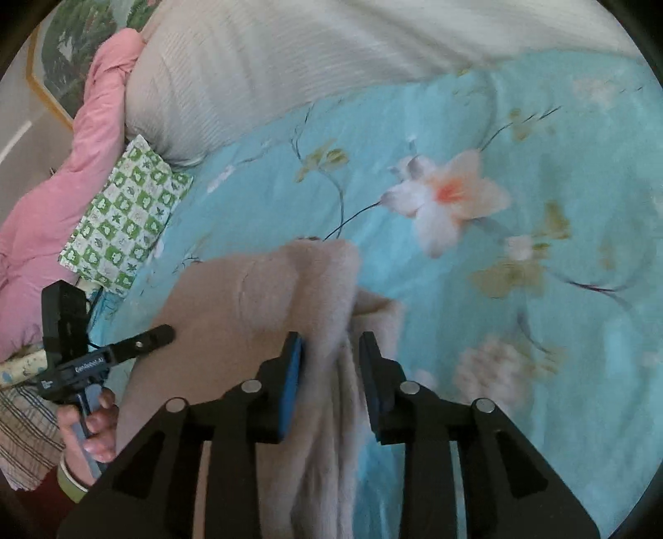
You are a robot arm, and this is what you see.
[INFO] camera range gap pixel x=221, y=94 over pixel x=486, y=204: 18.1 cm
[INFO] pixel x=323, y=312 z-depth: 12.1 cm
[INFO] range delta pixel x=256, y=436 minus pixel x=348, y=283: -6.2 cm
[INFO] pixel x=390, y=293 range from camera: 17.0 cm
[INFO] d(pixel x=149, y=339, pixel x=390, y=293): 19.0 cm
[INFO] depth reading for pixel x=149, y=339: 16.7 cm
